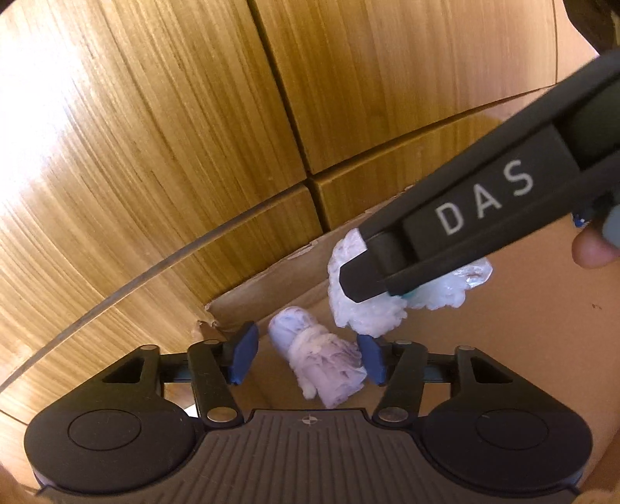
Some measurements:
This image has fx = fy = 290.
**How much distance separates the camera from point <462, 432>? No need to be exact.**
5 cm

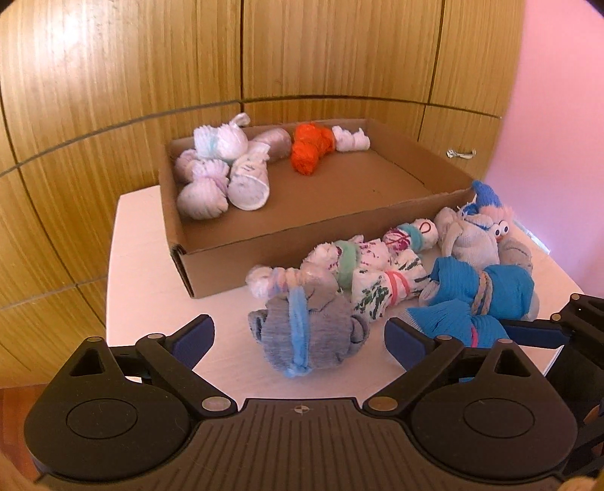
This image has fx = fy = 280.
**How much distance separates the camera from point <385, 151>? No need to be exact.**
38 cm

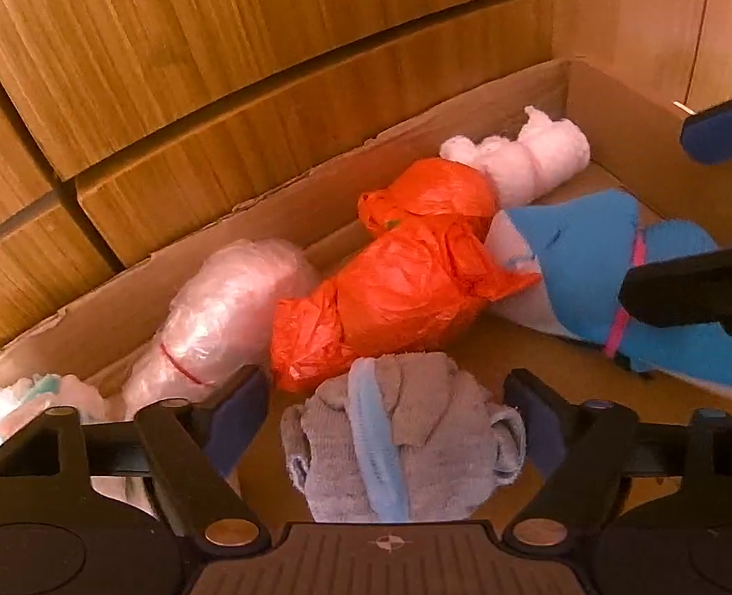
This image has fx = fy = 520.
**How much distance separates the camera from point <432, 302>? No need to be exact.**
14 cm

